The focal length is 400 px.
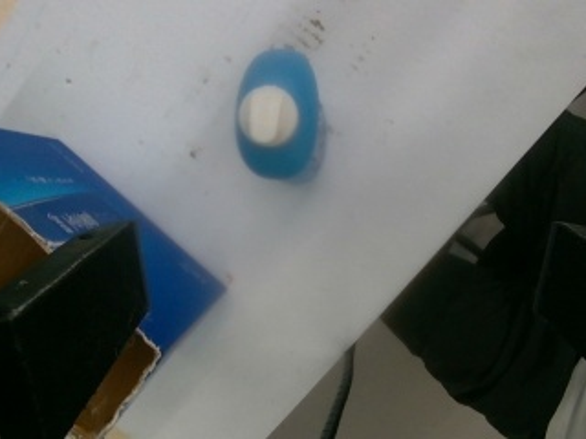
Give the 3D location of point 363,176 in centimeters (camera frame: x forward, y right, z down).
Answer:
(40.0, 7.1, -4.3)

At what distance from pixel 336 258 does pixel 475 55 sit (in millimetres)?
241

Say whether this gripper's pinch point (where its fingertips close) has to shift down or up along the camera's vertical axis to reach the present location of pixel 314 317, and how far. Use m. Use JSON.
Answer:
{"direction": "down", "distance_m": 0.097}

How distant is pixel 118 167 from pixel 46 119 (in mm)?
95

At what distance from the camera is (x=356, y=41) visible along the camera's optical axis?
38.8 centimetres

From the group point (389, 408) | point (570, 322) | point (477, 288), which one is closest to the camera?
point (570, 322)

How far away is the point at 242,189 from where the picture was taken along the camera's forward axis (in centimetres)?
41.3

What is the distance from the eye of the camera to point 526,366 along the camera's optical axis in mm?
486

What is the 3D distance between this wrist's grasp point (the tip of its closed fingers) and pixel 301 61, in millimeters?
174

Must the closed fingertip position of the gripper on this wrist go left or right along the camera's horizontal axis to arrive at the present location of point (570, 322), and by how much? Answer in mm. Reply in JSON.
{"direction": "right", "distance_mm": 47}

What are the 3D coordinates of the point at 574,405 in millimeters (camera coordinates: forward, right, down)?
(452, 327, 216)

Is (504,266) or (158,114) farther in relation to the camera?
(504,266)

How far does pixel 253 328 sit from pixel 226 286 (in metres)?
0.054

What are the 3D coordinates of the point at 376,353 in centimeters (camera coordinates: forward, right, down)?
(108.7, 23.0, 37.1)

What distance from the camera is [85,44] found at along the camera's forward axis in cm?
41.7

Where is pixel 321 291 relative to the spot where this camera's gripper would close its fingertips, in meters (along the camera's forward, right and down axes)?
(0.303, 0.018, 0.069)

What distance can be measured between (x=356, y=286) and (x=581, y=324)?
0.334 m

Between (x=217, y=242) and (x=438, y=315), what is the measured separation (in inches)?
12.23

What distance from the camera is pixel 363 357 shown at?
3.581 feet

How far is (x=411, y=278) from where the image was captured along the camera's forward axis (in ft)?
1.332

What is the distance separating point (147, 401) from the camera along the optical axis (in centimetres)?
44.9

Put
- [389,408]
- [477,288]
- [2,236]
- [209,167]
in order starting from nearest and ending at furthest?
[2,236]
[209,167]
[477,288]
[389,408]

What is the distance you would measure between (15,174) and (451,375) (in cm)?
54.5

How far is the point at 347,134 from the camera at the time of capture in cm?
39.7

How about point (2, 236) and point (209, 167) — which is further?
point (209, 167)

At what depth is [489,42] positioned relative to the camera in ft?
1.230

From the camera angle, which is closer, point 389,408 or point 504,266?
point 504,266
